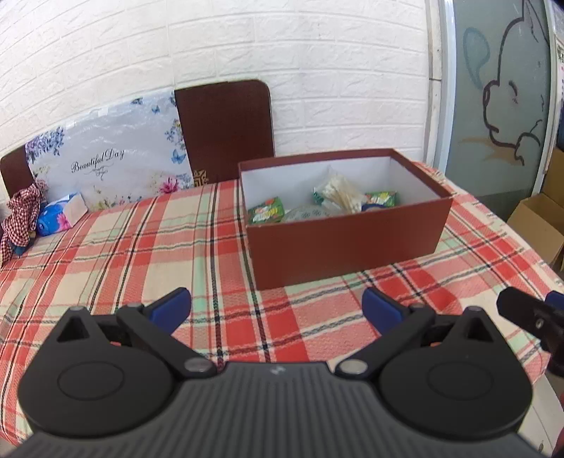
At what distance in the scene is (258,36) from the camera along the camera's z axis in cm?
48.0

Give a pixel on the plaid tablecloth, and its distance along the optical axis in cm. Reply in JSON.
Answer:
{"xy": [141, 254], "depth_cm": 41.1}

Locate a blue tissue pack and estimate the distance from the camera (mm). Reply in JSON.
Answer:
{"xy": [60, 215], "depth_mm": 482}

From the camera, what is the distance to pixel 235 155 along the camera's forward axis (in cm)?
60.1

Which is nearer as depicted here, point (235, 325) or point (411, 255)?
point (235, 325)

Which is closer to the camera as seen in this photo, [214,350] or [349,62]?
[214,350]

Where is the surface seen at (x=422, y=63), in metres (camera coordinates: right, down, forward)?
(0.419, -0.469, 0.555)

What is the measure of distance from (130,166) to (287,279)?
0.483 m

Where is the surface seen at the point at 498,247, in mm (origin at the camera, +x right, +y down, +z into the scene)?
(382, 35, 328)

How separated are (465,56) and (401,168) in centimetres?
57.4

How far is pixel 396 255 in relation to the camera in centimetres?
34.2

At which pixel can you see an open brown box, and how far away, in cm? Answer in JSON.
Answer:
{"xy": [347, 243], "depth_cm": 30.6}

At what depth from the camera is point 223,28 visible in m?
0.455

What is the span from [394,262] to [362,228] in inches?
4.08

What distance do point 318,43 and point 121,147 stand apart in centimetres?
53.1

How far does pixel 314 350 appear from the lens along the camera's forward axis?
250mm

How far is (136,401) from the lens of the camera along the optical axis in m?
0.043

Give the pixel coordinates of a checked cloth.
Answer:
(21,218)

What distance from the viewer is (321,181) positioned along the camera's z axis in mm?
453

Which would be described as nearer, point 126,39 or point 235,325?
point 235,325

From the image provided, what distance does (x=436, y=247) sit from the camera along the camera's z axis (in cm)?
35.3
